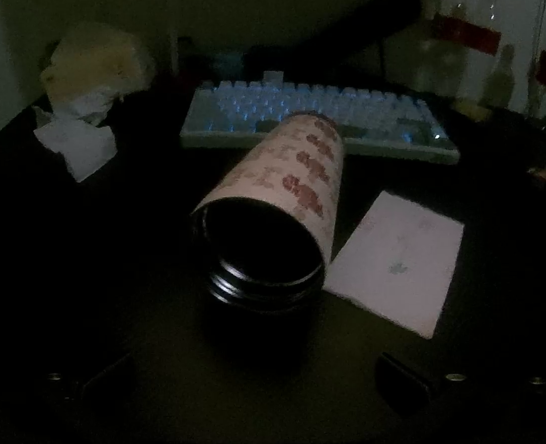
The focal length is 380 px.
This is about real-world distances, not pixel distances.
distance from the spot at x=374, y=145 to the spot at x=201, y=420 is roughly 34 cm
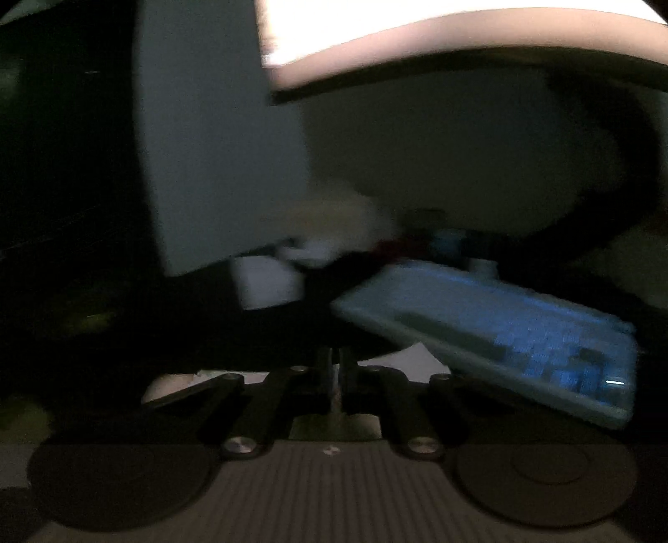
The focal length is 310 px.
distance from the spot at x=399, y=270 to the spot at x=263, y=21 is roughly 40 cm
